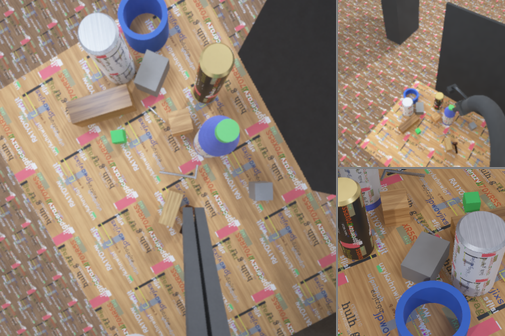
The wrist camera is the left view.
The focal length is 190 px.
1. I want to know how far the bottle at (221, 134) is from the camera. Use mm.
about 248 mm
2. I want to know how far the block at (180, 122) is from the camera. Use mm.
about 379 mm
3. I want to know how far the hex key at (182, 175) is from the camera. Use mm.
about 421 mm
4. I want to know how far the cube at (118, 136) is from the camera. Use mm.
about 405 mm
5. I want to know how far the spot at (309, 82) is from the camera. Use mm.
about 673 mm
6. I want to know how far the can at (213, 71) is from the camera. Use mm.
about 285 mm
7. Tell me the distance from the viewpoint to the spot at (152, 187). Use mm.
about 431 mm
